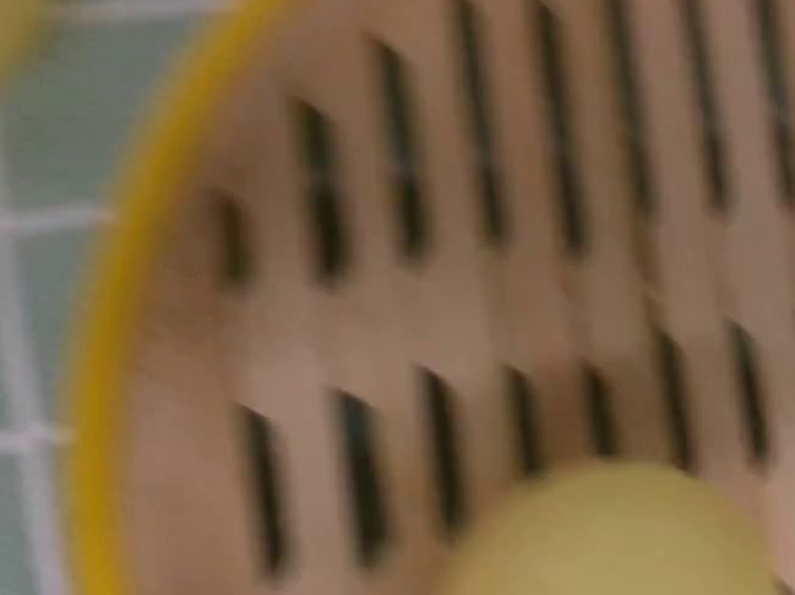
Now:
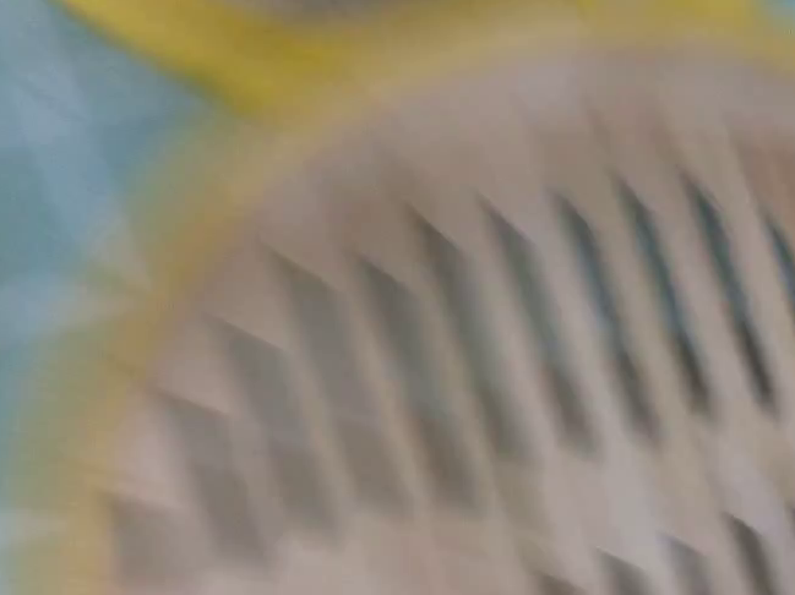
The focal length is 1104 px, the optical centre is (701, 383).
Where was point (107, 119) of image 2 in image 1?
out of view
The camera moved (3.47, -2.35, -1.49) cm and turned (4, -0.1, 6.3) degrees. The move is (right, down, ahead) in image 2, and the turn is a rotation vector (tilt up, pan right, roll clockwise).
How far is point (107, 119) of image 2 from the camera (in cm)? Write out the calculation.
Same point in image 1: out of view, so can't triangulate
Estimated depth ~ 23.6 cm
